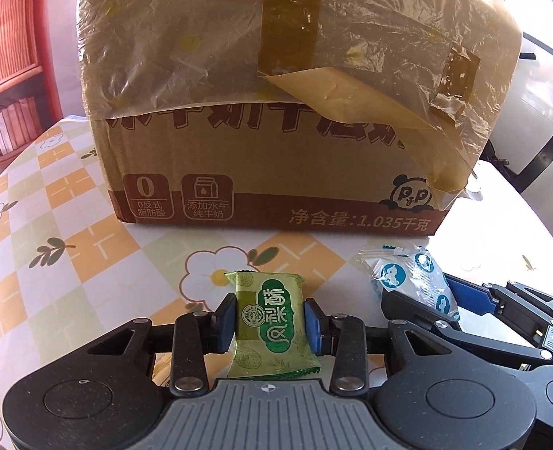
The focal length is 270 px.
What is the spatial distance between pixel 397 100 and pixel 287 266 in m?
0.129

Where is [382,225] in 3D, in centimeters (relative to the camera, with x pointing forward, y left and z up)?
(21.0, -8.5, 0.0)

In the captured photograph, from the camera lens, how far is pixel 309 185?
0.590 ft

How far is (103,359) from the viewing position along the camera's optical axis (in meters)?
0.059

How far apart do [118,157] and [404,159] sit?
0.618ft

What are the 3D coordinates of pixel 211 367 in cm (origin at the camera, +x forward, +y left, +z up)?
(12.7, 3.4, -7.5)

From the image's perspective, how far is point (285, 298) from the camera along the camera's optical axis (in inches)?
5.31

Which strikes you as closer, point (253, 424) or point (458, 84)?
point (253, 424)

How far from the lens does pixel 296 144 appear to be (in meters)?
0.158

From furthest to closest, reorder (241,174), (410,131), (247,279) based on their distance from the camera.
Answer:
1. (241,174)
2. (247,279)
3. (410,131)

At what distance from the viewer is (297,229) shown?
0.208m

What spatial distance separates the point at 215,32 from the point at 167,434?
151 mm

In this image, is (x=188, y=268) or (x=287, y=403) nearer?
(x=287, y=403)

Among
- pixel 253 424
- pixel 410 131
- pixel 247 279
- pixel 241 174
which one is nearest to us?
pixel 253 424

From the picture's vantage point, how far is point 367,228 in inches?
8.32

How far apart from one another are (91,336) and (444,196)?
8.55 inches

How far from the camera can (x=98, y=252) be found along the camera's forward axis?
17.4cm

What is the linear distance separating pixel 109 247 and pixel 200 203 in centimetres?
7.9

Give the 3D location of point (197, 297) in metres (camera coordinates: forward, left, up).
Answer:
(0.162, 0.050, -0.045)

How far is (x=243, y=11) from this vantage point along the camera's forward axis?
100mm

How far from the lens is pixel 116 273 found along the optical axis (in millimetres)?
164

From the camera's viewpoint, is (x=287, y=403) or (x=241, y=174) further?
(x=241, y=174)

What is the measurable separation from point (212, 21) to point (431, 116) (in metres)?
0.134
